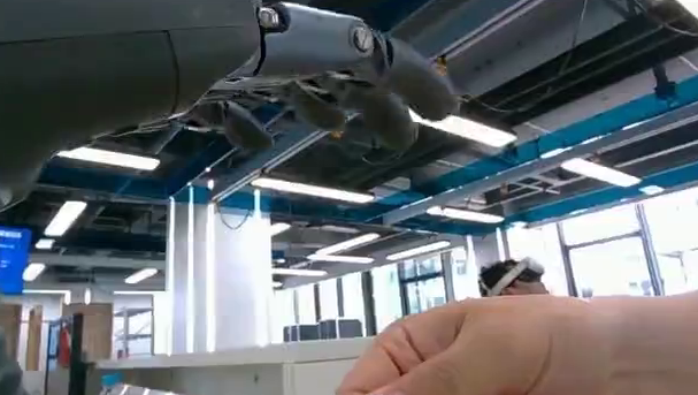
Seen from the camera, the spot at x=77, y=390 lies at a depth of 1.03 m.
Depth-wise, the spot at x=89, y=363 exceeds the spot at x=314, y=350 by 0.68 m.
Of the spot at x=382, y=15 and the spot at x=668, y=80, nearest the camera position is the spot at x=382, y=15.
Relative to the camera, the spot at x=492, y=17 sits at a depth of 2.46 m.
